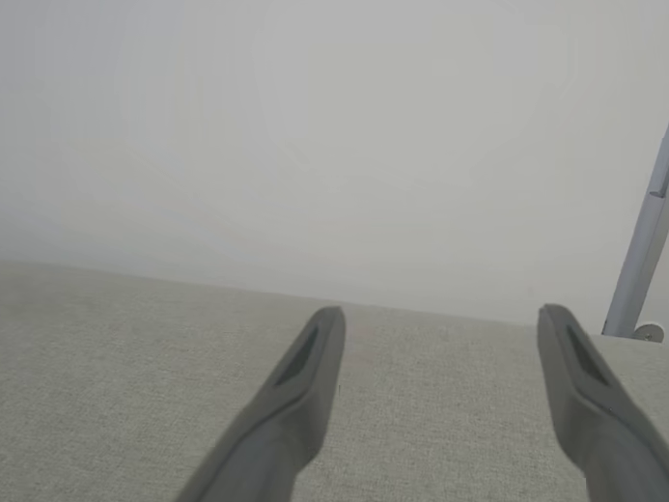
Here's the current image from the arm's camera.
Please identify which of the spot at pixel x=70, y=237 and the spot at pixel x=595, y=190 is nearest the camera.
A. the spot at pixel x=70, y=237 B. the spot at pixel x=595, y=190
B

farther from camera: the spot at pixel x=423, y=299 or the spot at pixel x=49, y=328?
A. the spot at pixel x=423, y=299 B. the spot at pixel x=49, y=328
A

In this picture, how far from the camera is the spot at pixel x=376, y=256?
A. 64.5 inches B. 39.8 inches C. 24.5 inches D. 15.1 inches
C

The spot at pixel x=460, y=155 is how far from the camera?
A. 14.4 inches B. 21.3 inches
B

Guess how far the spot at pixel x=330, y=233 is from the lens.
A. 17.2 inches B. 12.0 inches C. 35.0 inches D. 24.5 inches
D

